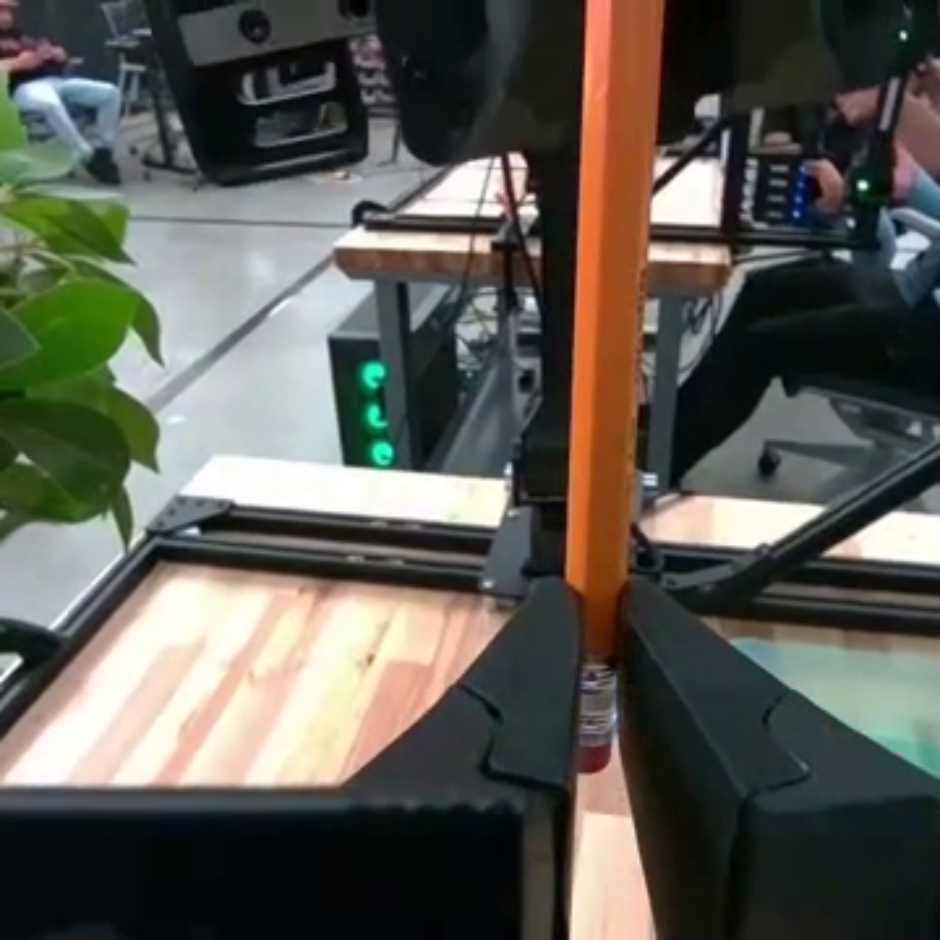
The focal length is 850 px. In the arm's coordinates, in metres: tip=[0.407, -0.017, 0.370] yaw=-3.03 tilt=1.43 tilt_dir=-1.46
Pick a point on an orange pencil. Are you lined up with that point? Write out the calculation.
Orange pencil: pixel (612, 312)
Where the gripper would land if it went straight down: (611, 624)
Offset right in the image ≈ -0.001 m
Offset up in the image ≈ 0.000 m
Image right, in the arm's axes = (cos(yaw), sin(yaw)) = (cos(-3.03), sin(-3.03)) = (-0.994, -0.111)
Image up, in the arm's axes = (-sin(yaw), cos(yaw)) = (0.111, -0.994)
Move = offset right × image right + offset up × image up = -0.001 × (-0.994, -0.111) + 0.000 × (0.111, -0.994) = (0.001, 0.000) m
New position = tip + move = (0.407, -0.017) + (0.001, 0.000) = (0.408, -0.017) m
Length of the move = √(0.001² + 0.000²) = 0.001 m
Lined up (within 0.02 m)? 0.001 < 0.02, so yes
